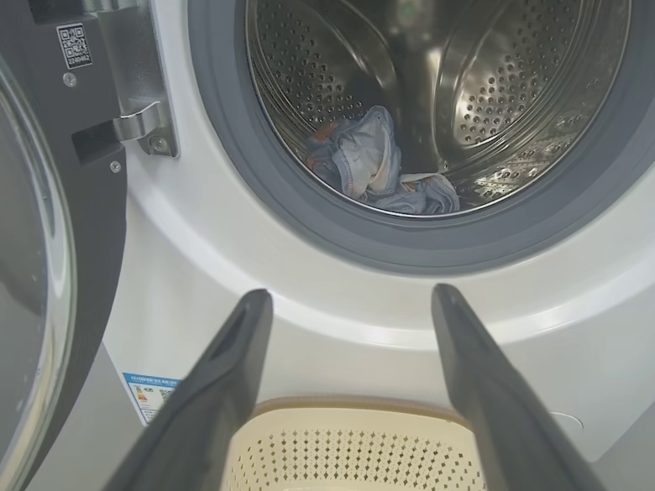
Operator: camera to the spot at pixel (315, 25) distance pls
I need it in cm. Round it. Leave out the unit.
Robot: 49
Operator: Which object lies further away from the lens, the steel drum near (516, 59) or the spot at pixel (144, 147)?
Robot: steel drum near (516, 59)
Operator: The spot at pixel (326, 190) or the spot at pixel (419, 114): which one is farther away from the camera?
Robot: spot at pixel (419, 114)
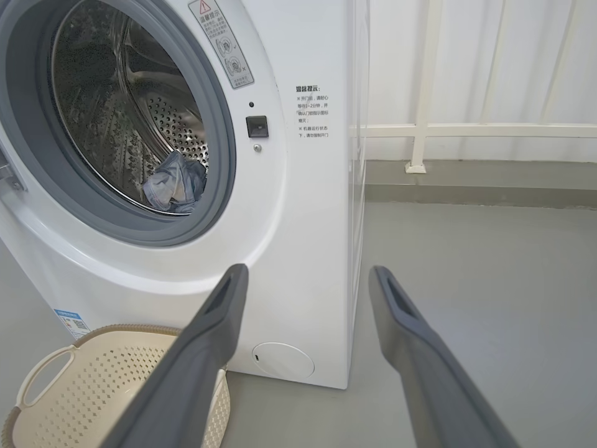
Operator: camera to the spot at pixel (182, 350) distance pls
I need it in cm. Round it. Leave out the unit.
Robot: 6
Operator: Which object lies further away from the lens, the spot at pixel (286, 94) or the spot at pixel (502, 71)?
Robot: spot at pixel (502, 71)
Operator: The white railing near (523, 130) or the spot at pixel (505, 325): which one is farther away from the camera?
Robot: white railing near (523, 130)
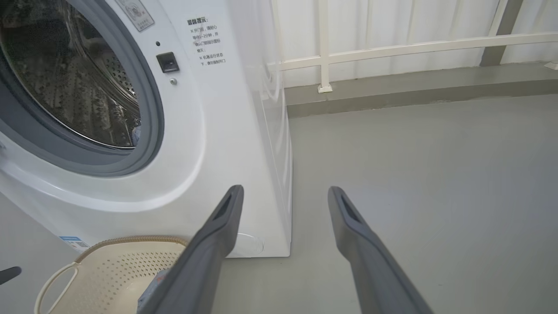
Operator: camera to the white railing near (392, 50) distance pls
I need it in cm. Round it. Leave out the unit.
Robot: 88
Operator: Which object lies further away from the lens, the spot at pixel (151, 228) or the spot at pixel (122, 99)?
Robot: spot at pixel (122, 99)
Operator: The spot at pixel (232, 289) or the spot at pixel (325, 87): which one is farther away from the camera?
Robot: spot at pixel (325, 87)
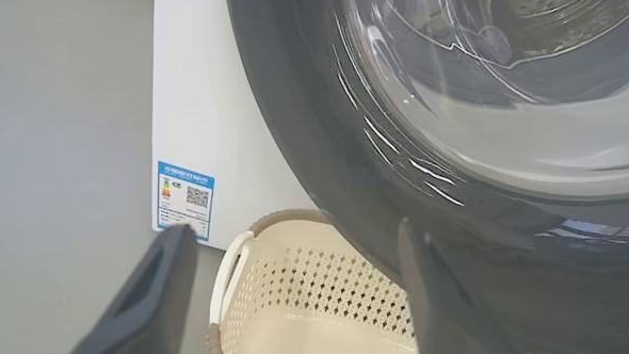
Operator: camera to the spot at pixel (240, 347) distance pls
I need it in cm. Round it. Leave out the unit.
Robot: 54
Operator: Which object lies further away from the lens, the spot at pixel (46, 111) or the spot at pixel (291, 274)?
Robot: spot at pixel (46, 111)
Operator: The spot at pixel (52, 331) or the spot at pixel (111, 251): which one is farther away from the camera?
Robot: spot at pixel (111, 251)
